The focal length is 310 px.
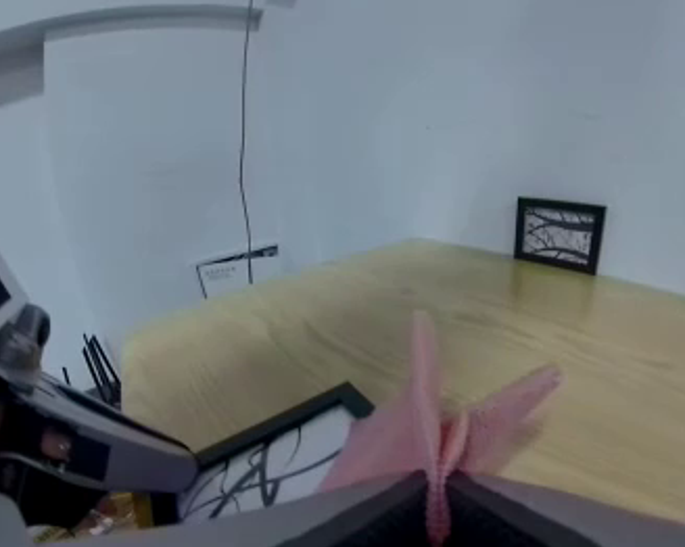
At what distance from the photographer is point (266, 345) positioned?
33.2 centimetres

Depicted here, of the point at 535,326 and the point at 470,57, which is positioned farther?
the point at 470,57

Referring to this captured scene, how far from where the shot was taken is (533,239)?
46.0 centimetres

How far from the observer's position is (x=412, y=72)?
1.987 ft

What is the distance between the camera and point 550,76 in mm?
377

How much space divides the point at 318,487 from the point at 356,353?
0.480ft

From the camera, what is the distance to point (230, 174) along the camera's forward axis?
1.051 m

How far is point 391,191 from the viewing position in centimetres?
74.5

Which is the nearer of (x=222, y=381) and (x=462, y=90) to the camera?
(x=222, y=381)

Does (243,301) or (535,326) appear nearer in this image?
(535,326)

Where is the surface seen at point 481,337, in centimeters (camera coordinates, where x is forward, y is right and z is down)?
(27.9, 13.3, 6.1)

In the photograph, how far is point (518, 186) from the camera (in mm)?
471

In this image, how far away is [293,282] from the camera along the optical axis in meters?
0.518

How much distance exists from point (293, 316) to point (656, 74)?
571mm

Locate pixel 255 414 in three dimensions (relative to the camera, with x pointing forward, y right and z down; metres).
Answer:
(0.229, -0.069, 0.103)

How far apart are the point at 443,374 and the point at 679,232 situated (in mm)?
386

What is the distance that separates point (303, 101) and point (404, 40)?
463 mm
